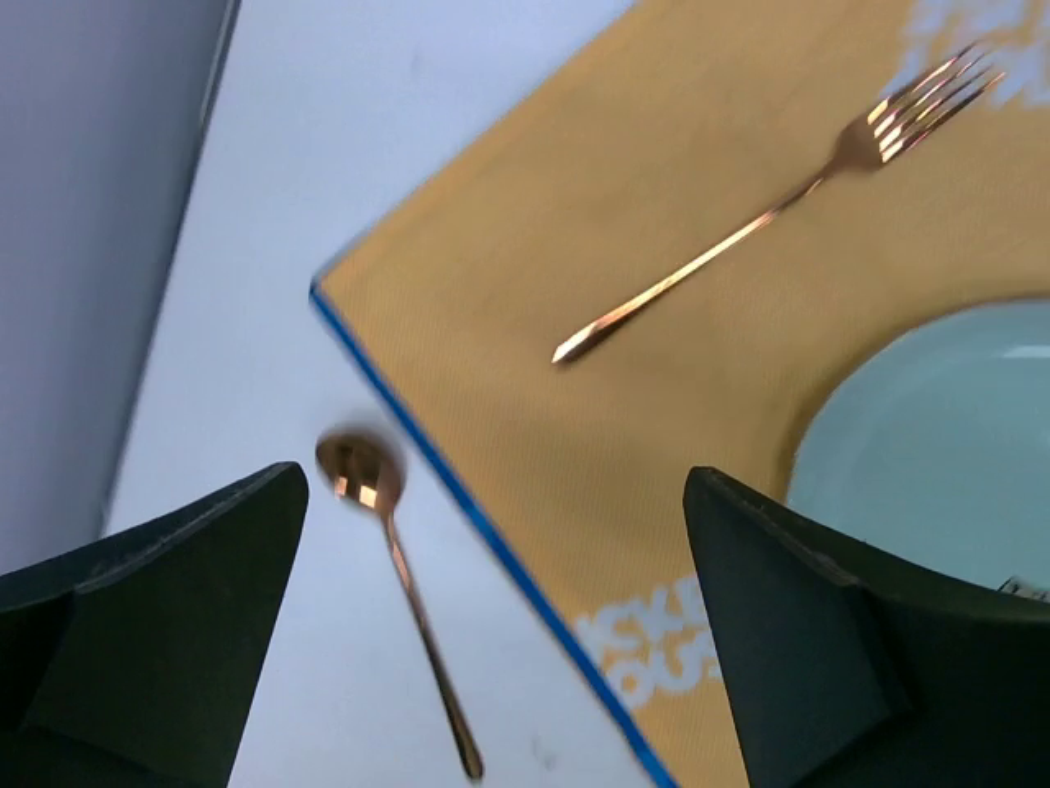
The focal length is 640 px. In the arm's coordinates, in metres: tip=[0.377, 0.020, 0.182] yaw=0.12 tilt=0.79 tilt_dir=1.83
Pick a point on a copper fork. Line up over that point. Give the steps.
Copper fork: at (935, 97)
Spot straight below the gripper: (558, 402)
Gap right in the picture ≈ 0.159 m
Gap up in the picture ≈ 0.132 m
Picture right, in the arm's axes = (cos(yaw), sin(yaw)) = (cos(0.12), sin(0.12)) = (0.993, 0.120)
Picture up, in the arm's axes = (-sin(yaw), cos(yaw)) = (-0.120, 0.993)
Move = gap right · picture right + gap up · picture up = 0.159 · (0.993, 0.120) + 0.132 · (-0.120, 0.993) = (0.142, 0.150) m
Goal = tip + move = (0.377, 0.020) + (0.142, 0.150) = (0.519, 0.170) m
Length of the move = √(0.142² + 0.150²) = 0.207 m
Already lined up (within 0.02 m)? 0.207 ≥ 0.02, so no
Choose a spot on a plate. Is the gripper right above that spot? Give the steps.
Plate: at (924, 458)
Spot straight below the gripper: (558, 402)
Gap right in the picture ≈ 0.162 m
Gap up in the picture ≈ -0.021 m
Picture right, in the arm's axes = (cos(yaw), sin(yaw)) = (cos(0.12), sin(0.12)) = (0.993, 0.120)
Picture up, in the arm's axes = (-sin(yaw), cos(yaw)) = (-0.120, 0.993)
Move = gap right · picture right + gap up · picture up = 0.162 · (0.993, 0.120) + (-0.021) · (-0.120, 0.993) = (0.163, -0.001) m
Goal = tip + move = (0.377, 0.020) + (0.163, -0.001) = (0.540, 0.019) m
Length of the move = √(0.163² + (-0.001)²) = 0.163 m
Lined up (within 0.02 m)? 0.163 ≥ 0.02, so no
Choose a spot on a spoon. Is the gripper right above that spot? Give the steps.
Spoon: at (363, 471)
Spot straight below the gripper: (558, 402)
Gap right in the picture ≈ -0.099 m
Gap up in the picture ≈ -0.036 m
Picture right, in the arm's axes = (cos(yaw), sin(yaw)) = (cos(0.12), sin(0.12)) = (0.993, 0.120)
Picture up, in the arm's axes = (-sin(yaw), cos(yaw)) = (-0.120, 0.993)
Move = gap right · picture right + gap up · picture up = -0.099 · (0.993, 0.120) + (-0.036) · (-0.120, 0.993) = (-0.094, -0.048) m
Goal = tip + move = (0.377, 0.020) + (-0.094, -0.048) = (0.283, -0.028) m
Length of the move = √((-0.094)² + (-0.048)²) = 0.106 m
Lined up (within 0.02 m)? 0.106 ≥ 0.02, so no
